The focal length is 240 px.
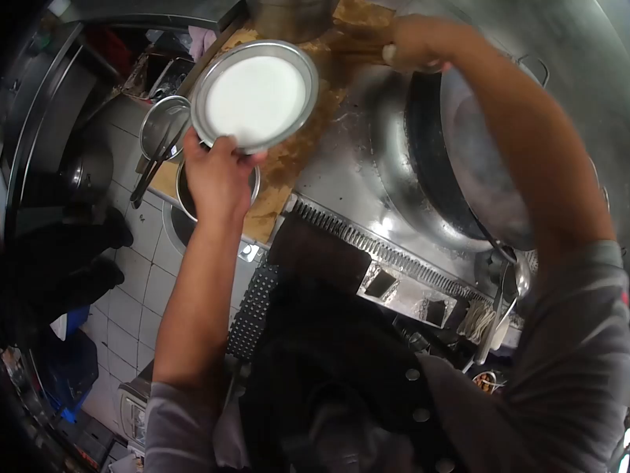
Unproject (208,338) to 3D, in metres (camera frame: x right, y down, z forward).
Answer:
(-0.125, 0.115, 0.241)

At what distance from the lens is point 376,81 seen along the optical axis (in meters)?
0.461

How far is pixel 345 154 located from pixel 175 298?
416mm

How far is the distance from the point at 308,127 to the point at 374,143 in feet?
0.515

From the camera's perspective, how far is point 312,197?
1.647 ft

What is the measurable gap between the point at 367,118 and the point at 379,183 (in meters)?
0.147

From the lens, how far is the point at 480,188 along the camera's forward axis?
350 millimetres

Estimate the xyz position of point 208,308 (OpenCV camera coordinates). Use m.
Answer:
(-0.119, 0.079, 0.242)

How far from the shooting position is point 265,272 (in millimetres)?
1227

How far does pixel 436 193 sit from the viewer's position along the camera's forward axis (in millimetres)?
420

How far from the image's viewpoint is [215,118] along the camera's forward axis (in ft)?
0.915

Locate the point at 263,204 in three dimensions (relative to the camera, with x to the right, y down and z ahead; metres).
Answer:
(-0.094, -0.058, 0.436)

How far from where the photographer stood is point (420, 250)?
53.4cm

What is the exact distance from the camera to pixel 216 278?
0.813 ft

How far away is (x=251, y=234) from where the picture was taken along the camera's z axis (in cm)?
44.2

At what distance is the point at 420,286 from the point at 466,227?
0.171 m

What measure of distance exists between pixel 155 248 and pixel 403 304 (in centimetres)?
125.3
